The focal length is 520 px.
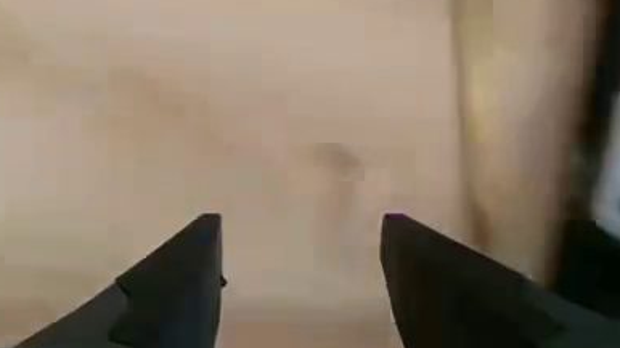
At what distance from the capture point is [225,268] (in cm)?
18.6

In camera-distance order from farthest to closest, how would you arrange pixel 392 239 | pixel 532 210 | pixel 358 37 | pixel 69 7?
pixel 532 210
pixel 358 37
pixel 69 7
pixel 392 239

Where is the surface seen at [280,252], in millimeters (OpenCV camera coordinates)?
(-11, 28, 192)

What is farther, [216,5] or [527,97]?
[527,97]

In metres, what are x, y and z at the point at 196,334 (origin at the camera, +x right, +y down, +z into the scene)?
(-0.017, 0.024, 0.079)

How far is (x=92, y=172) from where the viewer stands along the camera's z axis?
0.553 ft

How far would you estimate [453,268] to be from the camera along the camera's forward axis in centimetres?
8.3

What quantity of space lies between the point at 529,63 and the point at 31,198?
192 mm

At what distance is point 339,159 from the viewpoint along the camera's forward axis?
19.5 centimetres

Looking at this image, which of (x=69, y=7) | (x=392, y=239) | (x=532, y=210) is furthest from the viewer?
(x=532, y=210)

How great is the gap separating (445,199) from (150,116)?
11.7 cm

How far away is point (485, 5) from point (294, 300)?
13.4 centimetres

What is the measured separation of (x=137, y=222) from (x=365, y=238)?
8.4 centimetres

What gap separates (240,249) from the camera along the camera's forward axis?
18.7cm

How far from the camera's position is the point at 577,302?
7.74 inches

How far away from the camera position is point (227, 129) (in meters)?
0.18

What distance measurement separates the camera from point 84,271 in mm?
172

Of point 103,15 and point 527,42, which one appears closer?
point 103,15

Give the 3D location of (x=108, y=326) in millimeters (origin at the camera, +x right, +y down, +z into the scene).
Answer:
(-24, 18, 60)

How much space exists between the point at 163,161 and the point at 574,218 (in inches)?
6.29

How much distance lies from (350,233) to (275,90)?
6.0 centimetres

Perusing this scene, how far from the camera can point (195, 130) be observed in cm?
17.7
